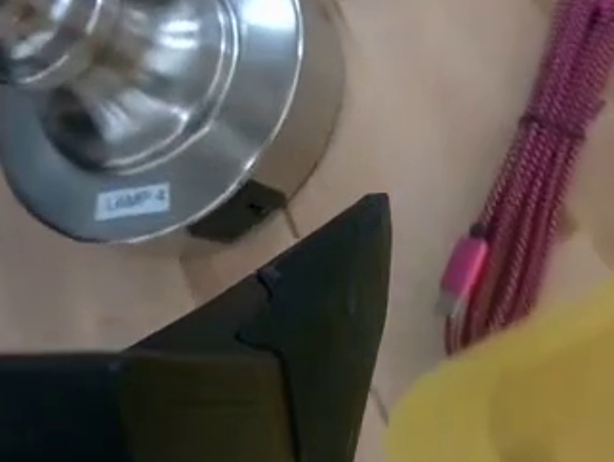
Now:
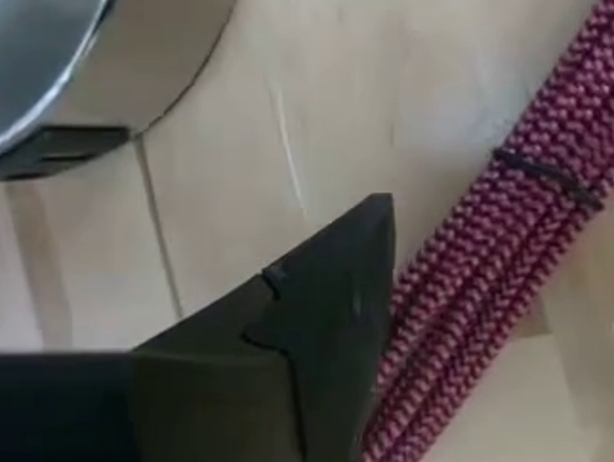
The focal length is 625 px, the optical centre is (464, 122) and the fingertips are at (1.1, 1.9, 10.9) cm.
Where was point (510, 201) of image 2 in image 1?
[535, 142]
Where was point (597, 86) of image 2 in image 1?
[562, 74]
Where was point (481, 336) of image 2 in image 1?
[538, 240]
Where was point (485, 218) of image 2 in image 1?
[525, 154]
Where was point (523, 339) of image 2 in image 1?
[563, 236]
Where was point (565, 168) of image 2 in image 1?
[558, 120]
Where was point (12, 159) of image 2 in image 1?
[225, 214]
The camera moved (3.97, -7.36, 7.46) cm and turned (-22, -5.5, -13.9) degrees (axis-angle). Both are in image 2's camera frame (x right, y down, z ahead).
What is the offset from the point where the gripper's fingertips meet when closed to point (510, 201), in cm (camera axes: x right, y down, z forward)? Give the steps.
Same point in image 1: (535, 142)
Lens distortion: small
With the camera's turn undone = (535, 142) rotated by (22, 5.5, 13.9) degrees = (626, -81)
Disparity in y = -81 − 201 = -282 px
Pixels from centre = -81 − 122 = -203 px
Depth = (focal length × move down − pixels from centre × move ahead) ÷ disparity = (625 × (-7.36) − (-203) × 7.46) ÷ (-282) = (-4600 − (-1514.38)) ÷ (-282) = -3085.62 ÷ (-282) = 10.9 cm
Right of the camera = (x − centre x) × depth ÷ focal length = (510 − 464) × 10.9 ÷ 625 = 0.8 cm
Down from the camera = (y − centre y) × depth ÷ focal length = (201 − 122) × 10.9 ÷ 625 = 1.4 cm
From the fingertips = (right, down, depth) − fingertips = (0.8, 1.4, 10.9) − (1.1, 1.9, 10.9) = (-0.3, -0.5, 0.0) cm
Between the fingers? yes
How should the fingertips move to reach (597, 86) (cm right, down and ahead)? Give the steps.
Same point in image 1: (562, 74)
Lens distortion: small
With the camera's turn undone = (562, 74) rotated by (22, 5.5, 13.9) degrees = (680, -152)
Disparity in y = -152 − 86 = -238 px
Pixels from centre = -152 − 122 = -274 px
Depth = (focal length × move down − pixels from centre × move ahead) ÷ disparity = (625 × (-7.36) − (-274) × 7.46) ÷ (-238) = (-4600 − (-2044.04)) ÷ (-238) = -2555.96 ÷ (-238) = 10.7 cm
Right of the camera = (x − centre x) × depth ÷ focal length = (597 − 464) × 10.7 ÷ 625 = 2.3 cm
Down from the camera = (y − centre y) × depth ÷ focal length = (86 − 122) × 10.7 ÷ 625 = -0.6 cm
From the fingertips = (right, down, depth) − fingertips = (2.3, -0.6, 10.7) − (1.1, 1.9, 10.9) = (1.2, -2.5, -0.2) cm
Between the fingers? no
